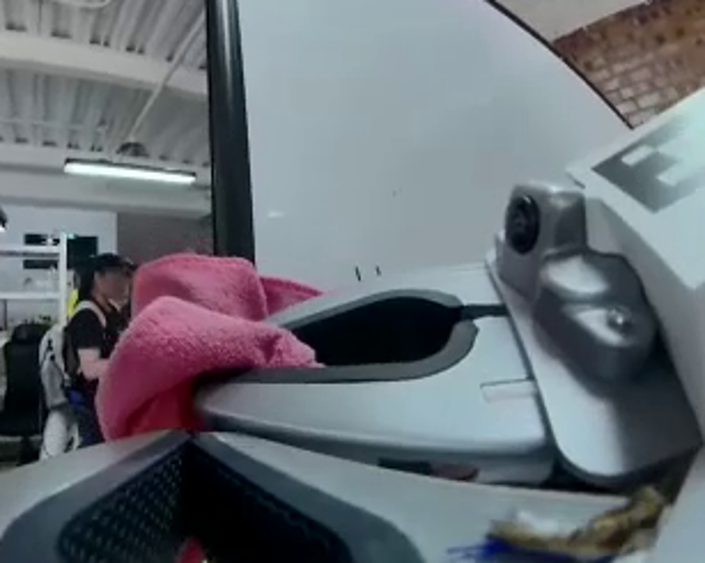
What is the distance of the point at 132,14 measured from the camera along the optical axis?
4.012ft

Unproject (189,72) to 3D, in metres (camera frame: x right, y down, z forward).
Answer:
(-0.927, -1.327, 1.784)

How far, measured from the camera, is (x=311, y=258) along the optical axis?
0.199 m

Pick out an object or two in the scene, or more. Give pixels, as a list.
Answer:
- cloth [173, 332]

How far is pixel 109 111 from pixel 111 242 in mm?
1387

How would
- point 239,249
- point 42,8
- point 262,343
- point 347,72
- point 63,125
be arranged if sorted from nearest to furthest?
point 262,343
point 239,249
point 347,72
point 42,8
point 63,125

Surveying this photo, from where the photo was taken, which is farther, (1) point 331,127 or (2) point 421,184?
(2) point 421,184

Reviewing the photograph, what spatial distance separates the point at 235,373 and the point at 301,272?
93 mm

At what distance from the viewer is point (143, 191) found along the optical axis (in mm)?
2848

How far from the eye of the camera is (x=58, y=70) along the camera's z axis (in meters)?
1.195

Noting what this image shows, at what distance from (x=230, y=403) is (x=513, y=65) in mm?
507

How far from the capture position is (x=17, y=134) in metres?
1.741

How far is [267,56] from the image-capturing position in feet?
0.646

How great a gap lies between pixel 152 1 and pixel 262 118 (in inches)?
72.28

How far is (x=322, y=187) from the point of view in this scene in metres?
0.211

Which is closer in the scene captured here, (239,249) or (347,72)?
(239,249)

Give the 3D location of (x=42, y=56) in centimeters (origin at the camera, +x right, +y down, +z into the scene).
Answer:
(-148.3, -120.4, 109.2)

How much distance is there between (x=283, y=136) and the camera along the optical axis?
0.647ft
